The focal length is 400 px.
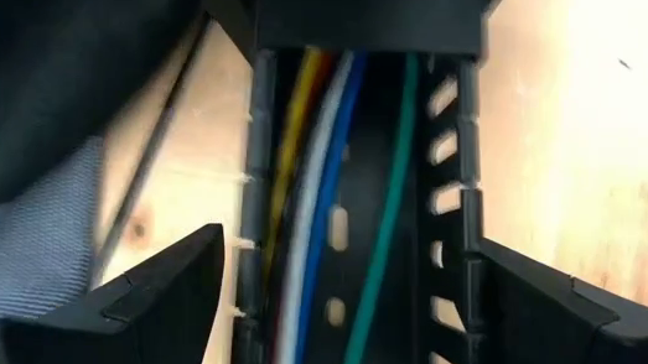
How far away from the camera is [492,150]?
13.4 centimetres

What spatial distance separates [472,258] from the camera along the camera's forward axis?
0.092 meters

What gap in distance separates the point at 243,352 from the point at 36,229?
3.13 inches

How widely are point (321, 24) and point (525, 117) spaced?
8.7cm

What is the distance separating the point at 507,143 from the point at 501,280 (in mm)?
66

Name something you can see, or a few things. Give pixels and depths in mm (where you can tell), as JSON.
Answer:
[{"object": "slotted black duct", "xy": [462, 197], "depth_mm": 93}, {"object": "cables", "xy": [326, 185]}]

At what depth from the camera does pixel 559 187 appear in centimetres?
13.3

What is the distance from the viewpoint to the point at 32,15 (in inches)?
4.80

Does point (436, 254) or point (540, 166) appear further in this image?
point (540, 166)

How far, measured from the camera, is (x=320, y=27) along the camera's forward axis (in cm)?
8.4

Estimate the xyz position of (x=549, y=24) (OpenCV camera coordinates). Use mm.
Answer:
(79, -56, 143)

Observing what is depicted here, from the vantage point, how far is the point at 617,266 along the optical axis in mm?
129

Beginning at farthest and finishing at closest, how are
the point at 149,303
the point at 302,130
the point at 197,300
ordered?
1. the point at 302,130
2. the point at 197,300
3. the point at 149,303

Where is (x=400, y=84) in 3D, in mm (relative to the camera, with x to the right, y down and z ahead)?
(24, -30, 126)

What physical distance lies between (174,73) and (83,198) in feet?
0.164

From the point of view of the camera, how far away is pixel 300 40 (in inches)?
3.30

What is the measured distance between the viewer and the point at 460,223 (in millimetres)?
95
